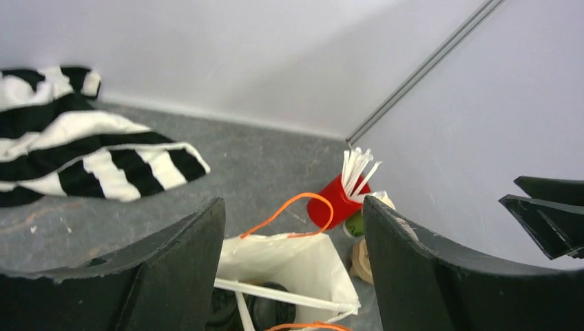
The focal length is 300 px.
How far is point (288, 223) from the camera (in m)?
0.787
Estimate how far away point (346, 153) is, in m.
0.753
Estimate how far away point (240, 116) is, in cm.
91.3
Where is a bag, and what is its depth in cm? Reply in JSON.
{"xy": [293, 260], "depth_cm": 50.4}
